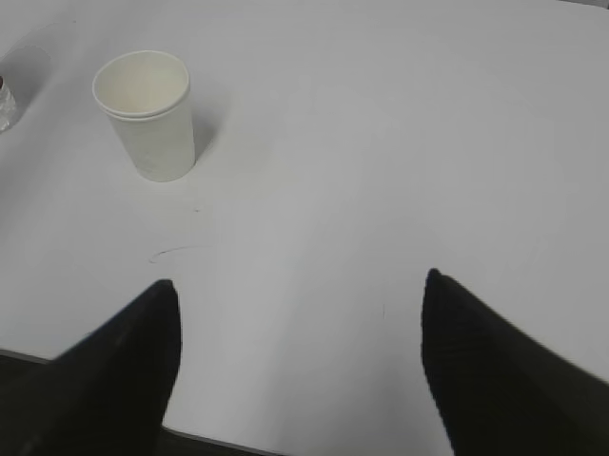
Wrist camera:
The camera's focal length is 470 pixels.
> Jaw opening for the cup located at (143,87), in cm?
6.3 cm
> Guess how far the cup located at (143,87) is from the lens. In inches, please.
15.3 in
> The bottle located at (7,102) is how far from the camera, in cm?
44.2 cm
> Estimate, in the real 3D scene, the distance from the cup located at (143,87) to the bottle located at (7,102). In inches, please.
6.1 in
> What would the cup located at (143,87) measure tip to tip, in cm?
10.5 cm
